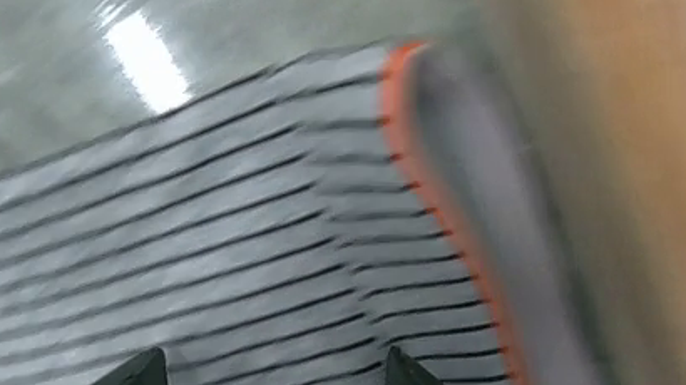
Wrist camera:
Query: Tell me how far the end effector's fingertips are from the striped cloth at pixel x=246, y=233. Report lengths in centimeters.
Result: I'd put it at 3.0cm.
